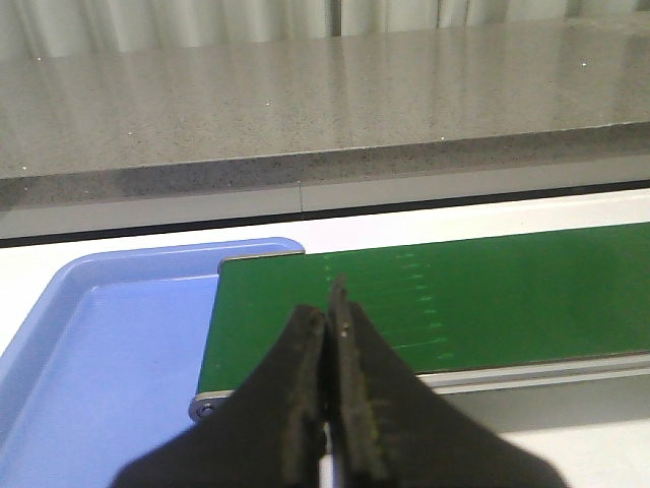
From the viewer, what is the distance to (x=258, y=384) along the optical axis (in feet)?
0.254

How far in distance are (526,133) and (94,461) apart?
1.753 feet

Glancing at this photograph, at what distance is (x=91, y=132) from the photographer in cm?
67.9

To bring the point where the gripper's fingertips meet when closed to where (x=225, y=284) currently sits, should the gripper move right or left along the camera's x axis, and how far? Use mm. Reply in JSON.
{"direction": "left", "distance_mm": 84}

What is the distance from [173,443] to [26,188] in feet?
2.038

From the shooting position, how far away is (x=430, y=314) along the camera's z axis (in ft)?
1.247

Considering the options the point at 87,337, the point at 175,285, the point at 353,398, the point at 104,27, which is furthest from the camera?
the point at 104,27

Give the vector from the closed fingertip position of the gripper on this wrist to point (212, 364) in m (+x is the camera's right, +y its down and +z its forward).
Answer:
(-0.078, 0.065, 0.235)

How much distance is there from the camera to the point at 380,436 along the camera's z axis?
61 millimetres

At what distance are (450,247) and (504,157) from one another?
208 millimetres

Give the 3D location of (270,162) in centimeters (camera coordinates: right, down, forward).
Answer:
(-6.5, -7.2, 58.9)

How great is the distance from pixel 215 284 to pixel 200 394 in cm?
20.8

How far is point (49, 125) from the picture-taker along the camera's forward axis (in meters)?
0.713

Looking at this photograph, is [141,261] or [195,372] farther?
[141,261]

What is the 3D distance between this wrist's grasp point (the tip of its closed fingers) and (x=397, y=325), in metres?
0.265

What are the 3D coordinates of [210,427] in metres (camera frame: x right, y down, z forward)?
(-0.015, 0.026, 0.065)

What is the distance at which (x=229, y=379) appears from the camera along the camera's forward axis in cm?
33.8

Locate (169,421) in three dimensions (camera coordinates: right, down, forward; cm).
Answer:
(-12.0, 15.2, 38.8)

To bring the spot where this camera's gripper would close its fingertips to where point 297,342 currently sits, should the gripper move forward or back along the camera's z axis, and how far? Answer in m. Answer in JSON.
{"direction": "back", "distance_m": 0.024}

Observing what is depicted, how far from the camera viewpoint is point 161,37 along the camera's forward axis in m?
1.079

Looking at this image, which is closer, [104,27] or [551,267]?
[551,267]

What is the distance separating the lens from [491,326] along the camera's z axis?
1.197 ft

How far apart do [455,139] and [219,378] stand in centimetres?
39.0

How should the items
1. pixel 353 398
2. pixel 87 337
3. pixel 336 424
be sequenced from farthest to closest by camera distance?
pixel 87 337
pixel 336 424
pixel 353 398

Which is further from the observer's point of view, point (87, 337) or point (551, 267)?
point (87, 337)

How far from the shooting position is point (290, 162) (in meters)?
0.591

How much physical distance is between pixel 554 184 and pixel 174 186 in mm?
467
